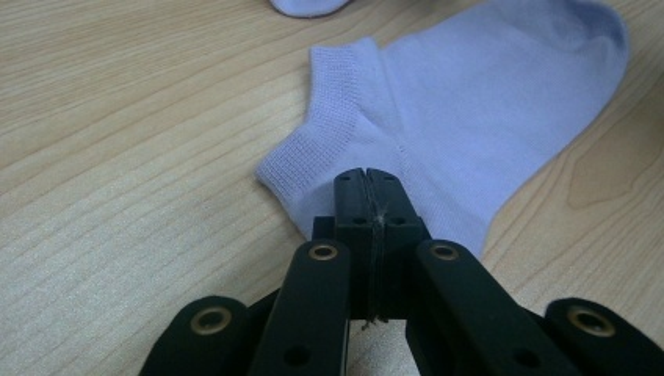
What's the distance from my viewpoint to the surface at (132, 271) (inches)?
3.7 inches

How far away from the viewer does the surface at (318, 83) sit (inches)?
5.0 inches

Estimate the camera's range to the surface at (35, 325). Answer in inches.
3.4 inches

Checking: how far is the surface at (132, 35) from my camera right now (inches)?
5.2 inches

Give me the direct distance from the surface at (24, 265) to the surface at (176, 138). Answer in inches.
2.1 inches

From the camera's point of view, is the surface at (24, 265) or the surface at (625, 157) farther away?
the surface at (625, 157)

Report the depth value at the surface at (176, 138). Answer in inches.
4.5 inches

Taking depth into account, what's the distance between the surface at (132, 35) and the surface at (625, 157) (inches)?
8.4 inches

